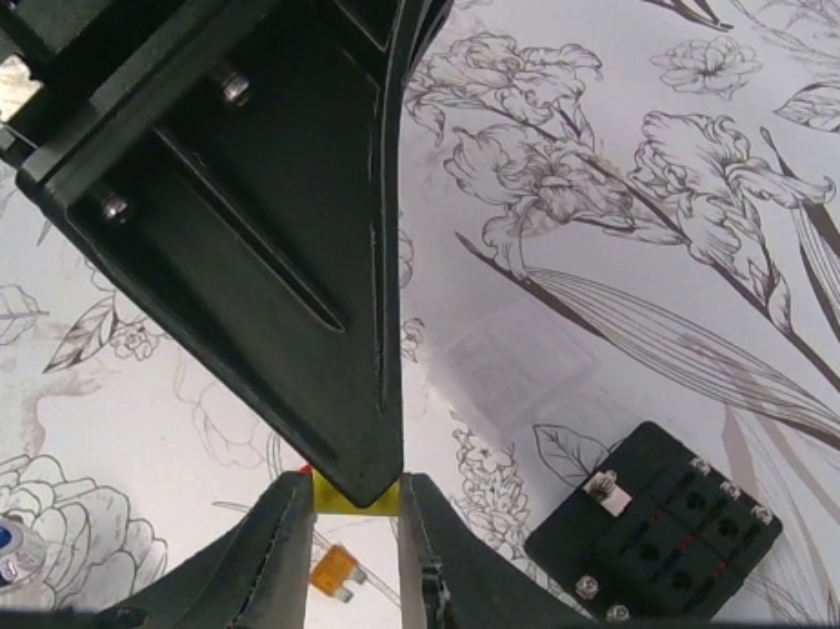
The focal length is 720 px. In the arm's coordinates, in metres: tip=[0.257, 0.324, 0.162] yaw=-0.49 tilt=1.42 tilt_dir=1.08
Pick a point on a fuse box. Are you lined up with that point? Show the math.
Fuse box: at (651, 519)
Spot straight below the gripper: (334, 490)
Gap right in the picture ≈ 0.116 m
Gap up in the picture ≈ 0.044 m (measured in the arm's xy plane; from this camera angle, the point appears below the landing spot)
Picture right, in the arm's axes = (cos(yaw), sin(yaw)) = (cos(-0.49), sin(-0.49)) = (0.882, -0.471)
Picture up, in the arm's axes = (-sin(yaw), cos(yaw)) = (0.471, 0.882)
Move = gap right × picture right + gap up × picture up = 0.116 × (0.882, -0.471) + 0.044 × (0.471, 0.882) = (0.123, -0.016) m
Target = tip + move = (0.257, 0.324) + (0.123, -0.016) = (0.380, 0.308) m
Length of the move = √(0.123² + (-0.016)²) = 0.124 m
Lined up (within 0.02 m)? 0.124 ≥ 0.02, so no
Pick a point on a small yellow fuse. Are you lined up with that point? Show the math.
Small yellow fuse: at (382, 504)
Spot straight below the gripper: (334, 490)
Gap right in the picture ≈ 0.009 m
Gap up in the picture ≈ -0.003 m
Picture right, in the arm's axes = (cos(yaw), sin(yaw)) = (cos(-0.49), sin(-0.49)) = (0.882, -0.471)
Picture up, in the arm's axes = (-sin(yaw), cos(yaw)) = (0.471, 0.882)
Move = gap right × picture right + gap up × picture up = 0.009 × (0.882, -0.471) + (-0.003) × (0.471, 0.882) = (0.007, -0.007) m
Target = tip + move = (0.257, 0.324) + (0.007, -0.007) = (0.264, 0.317) m
Length of the move = √(0.007² + (-0.007)²) = 0.010 m
Lined up (within 0.02 m)? 0.010 < 0.02, so yes
